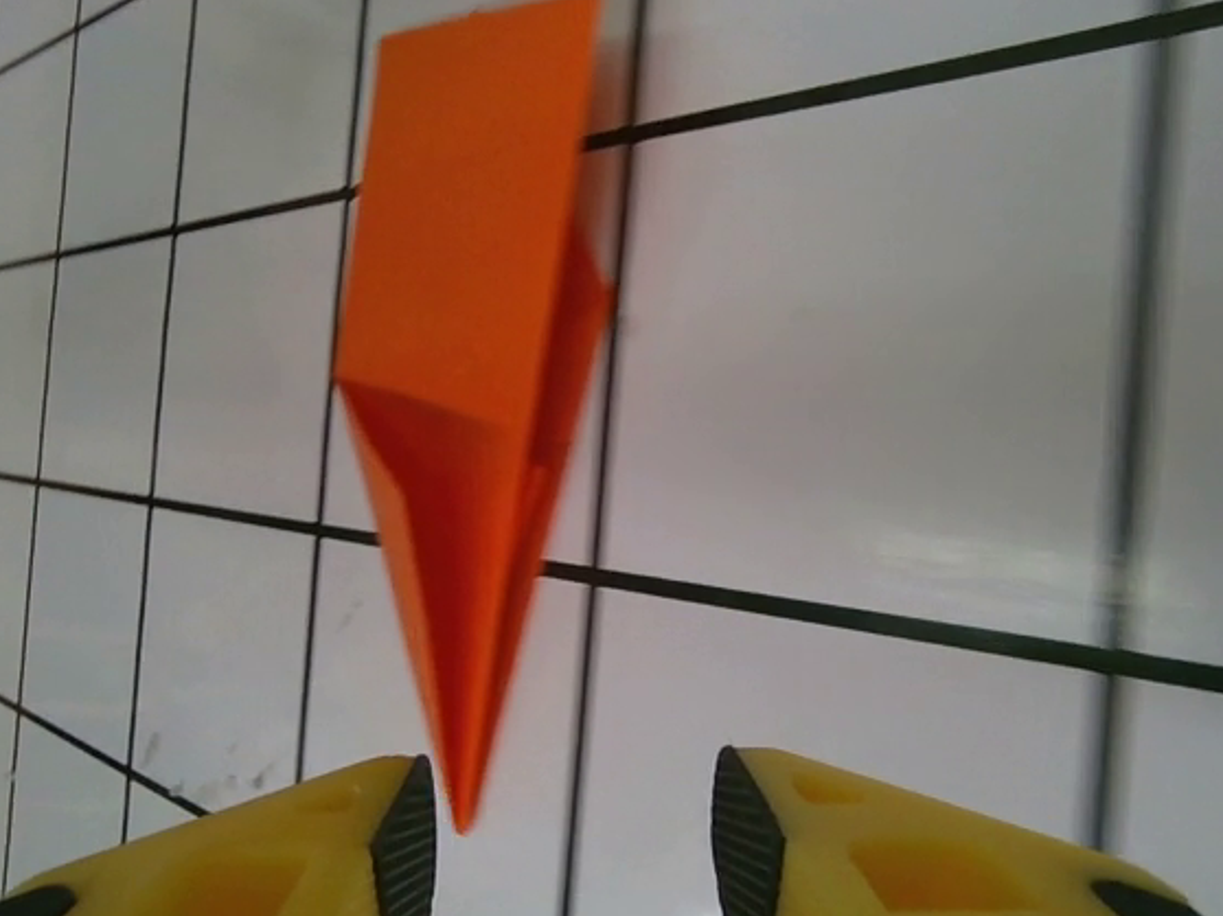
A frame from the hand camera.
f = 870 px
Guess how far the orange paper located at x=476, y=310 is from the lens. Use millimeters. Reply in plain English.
In this image, the depth of the orange paper located at x=476, y=310 is roughly 200 millimeters.

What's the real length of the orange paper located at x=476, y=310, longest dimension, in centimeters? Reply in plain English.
Lengthwise, the orange paper located at x=476, y=310 comes in at around 16.6 centimeters.

